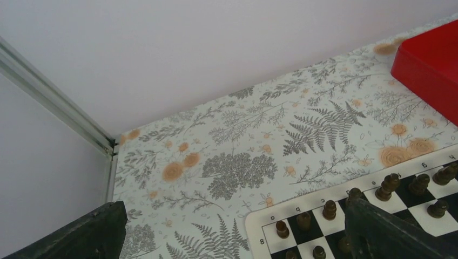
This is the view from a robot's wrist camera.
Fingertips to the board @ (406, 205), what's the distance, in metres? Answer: Something like 0.310 metres.
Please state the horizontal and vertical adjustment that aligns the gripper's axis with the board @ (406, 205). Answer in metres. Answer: Move the gripper 0.223 metres right and 0.144 metres down.
